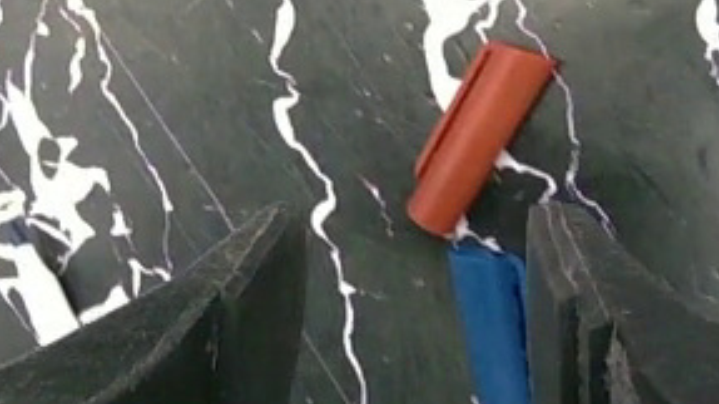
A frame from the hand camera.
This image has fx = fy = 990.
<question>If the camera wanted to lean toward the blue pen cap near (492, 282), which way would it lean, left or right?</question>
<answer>Right.</answer>
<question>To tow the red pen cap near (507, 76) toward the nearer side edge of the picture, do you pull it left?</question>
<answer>No.</answer>
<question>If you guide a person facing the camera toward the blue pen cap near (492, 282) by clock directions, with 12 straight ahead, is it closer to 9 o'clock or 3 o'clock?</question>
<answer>9 o'clock.</answer>
